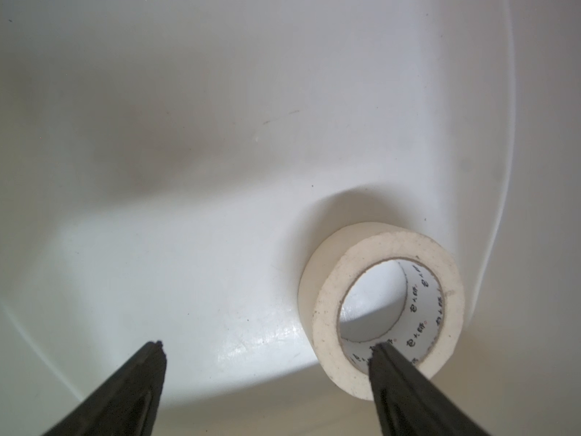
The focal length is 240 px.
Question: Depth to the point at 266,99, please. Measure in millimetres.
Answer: 167

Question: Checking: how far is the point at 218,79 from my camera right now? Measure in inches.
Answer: 6.2

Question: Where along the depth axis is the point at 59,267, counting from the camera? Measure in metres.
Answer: 0.151

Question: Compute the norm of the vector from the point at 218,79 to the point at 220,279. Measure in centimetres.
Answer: 13.1

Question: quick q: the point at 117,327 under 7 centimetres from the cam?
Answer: nope

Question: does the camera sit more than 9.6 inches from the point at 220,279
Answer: nope

